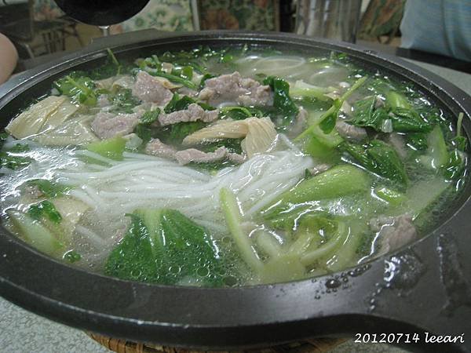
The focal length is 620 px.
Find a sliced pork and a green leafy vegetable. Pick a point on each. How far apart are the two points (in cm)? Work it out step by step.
Sliced pork: pixel (190, 154), depth ≈ 38.8 cm
Green leafy vegetable: pixel (165, 251), depth ≈ 31.8 cm
Offset in the image plane ≈ 5.3 cm
Depth offset = 38.8 - 31.8 = 7.0 cm
Distance = sqrt(offset in the image plane^2 + depth offset^2) = sqrt(5.3^2 + 7.0^2) = 8.8 cm
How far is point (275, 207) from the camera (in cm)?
34.9
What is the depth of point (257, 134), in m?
0.40
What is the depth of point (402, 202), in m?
0.35
